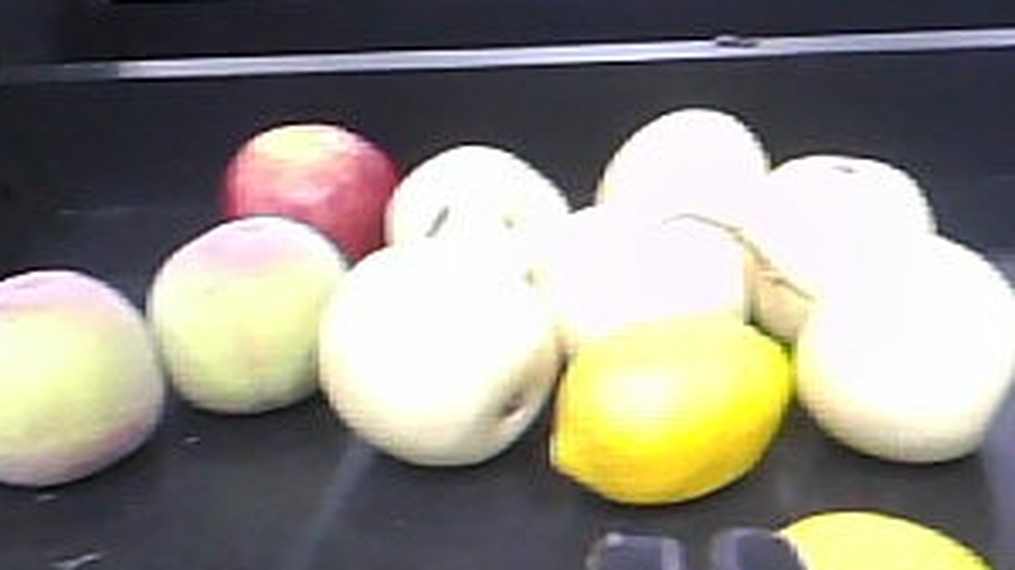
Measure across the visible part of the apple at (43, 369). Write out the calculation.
Real size ~ 7.8 cm
Endpoints: (20, 276), (71, 480)
Apparent size = sqrt((71 - 20)**2 + (480 - 276)**2) = 210 px
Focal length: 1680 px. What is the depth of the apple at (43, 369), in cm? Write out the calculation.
Depth = focal length * real size / apparent size = 1680 * 7.8 / 210 = 62.4 cm
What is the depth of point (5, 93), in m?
0.828
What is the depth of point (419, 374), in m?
0.591
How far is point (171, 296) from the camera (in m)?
0.646
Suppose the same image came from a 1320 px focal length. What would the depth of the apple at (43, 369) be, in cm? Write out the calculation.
Depth = focal length * real size / apparent size = 1320 * 7.8 / 210 = 49.0 cm
